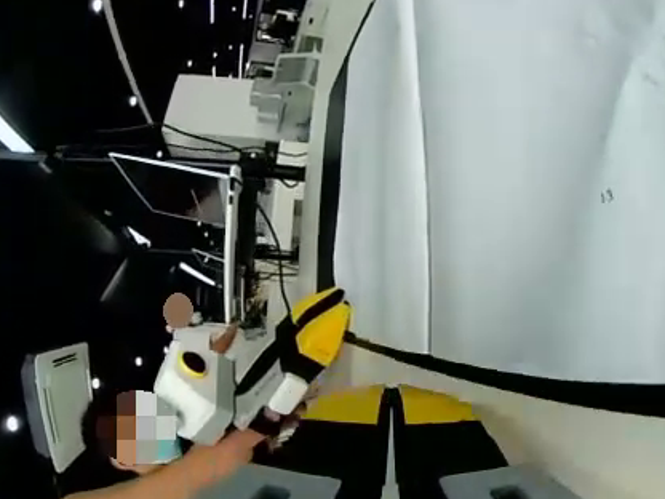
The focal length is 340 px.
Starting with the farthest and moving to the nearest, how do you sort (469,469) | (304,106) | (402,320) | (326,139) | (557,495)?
(304,106) > (326,139) > (402,320) > (469,469) > (557,495)

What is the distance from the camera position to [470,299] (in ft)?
0.292

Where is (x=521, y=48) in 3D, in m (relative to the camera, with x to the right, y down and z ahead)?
(0.049, -0.054, 0.068)

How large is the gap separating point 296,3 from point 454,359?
4.941m

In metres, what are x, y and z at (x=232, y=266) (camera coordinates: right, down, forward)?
(-0.162, 0.027, 0.530)

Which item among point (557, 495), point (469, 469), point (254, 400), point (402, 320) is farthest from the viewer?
point (254, 400)

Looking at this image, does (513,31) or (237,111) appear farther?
(237,111)

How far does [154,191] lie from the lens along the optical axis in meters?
0.657

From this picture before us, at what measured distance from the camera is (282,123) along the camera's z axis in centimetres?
393.5

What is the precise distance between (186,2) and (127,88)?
1643mm

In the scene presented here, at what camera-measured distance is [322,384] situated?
336 mm

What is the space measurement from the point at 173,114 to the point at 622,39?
4.947 meters

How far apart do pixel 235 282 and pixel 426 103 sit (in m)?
0.464

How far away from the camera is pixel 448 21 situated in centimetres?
10.7

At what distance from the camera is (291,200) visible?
2126mm

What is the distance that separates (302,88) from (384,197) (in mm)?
3428

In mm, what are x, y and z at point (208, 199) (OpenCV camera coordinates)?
(-260, -102, 666)

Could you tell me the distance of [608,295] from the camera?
0.045 meters

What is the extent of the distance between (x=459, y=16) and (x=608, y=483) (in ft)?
0.505

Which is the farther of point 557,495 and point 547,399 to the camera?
point 547,399

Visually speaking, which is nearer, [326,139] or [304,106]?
[326,139]

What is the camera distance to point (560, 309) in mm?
56

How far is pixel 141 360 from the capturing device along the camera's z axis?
12.769 feet
